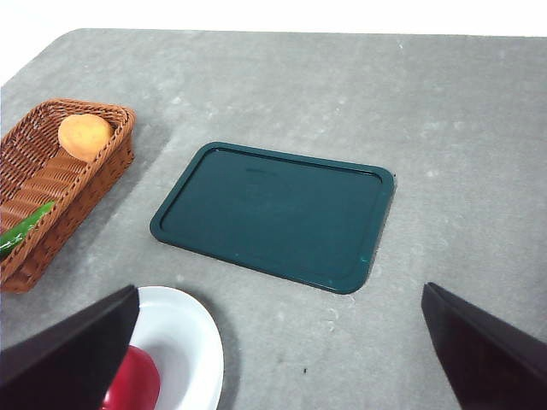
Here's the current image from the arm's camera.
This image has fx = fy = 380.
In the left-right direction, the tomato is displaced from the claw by 0.118 m left.
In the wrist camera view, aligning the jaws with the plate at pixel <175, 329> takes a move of 0.104 m left and 0.182 m down.
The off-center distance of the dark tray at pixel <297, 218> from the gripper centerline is 0.018 m right.
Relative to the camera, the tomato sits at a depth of 0.310 m.
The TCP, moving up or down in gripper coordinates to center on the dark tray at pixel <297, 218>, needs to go 0.100 m down.
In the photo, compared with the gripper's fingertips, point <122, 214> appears higher.
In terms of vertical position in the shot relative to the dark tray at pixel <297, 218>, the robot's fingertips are further down.
